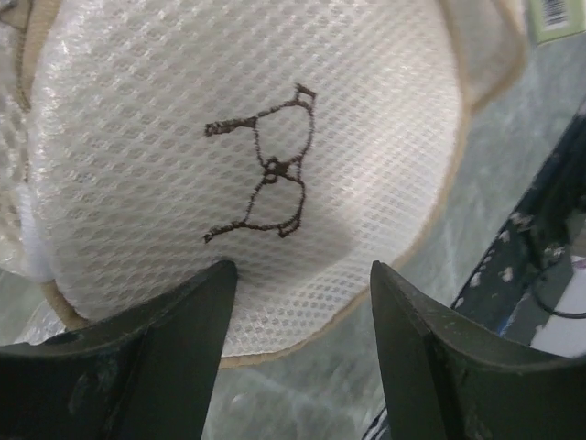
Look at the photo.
Input: Would the hand remain short of the small box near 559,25 following a 300 mm forward move along its axis? Return a boolean.
Output: false
Input: Is the small box sitting left or right of the fingertips?
Output: right
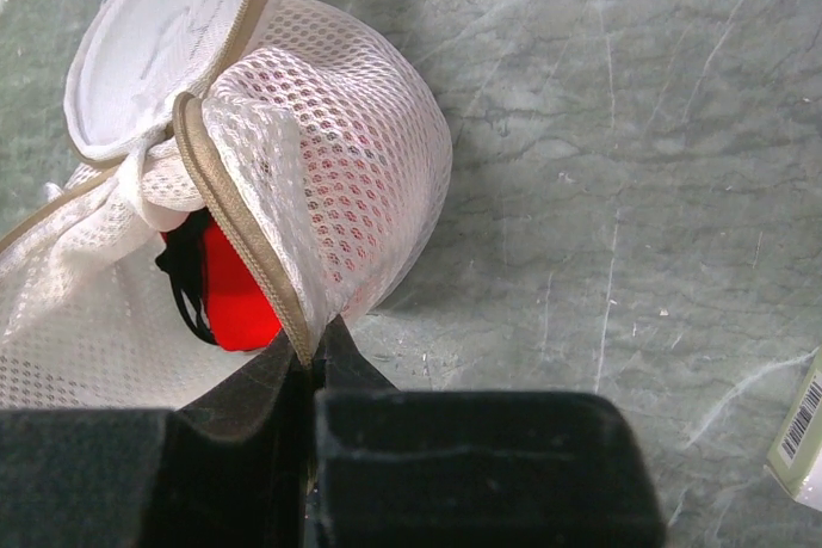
Input: Would the hand remain short of the bag near 253,112 following a 20 mm forward move along its axis? Return a boolean.
Output: true
Input: Is the bag near 253,112 sitting left or right of the fingertips?
Output: left
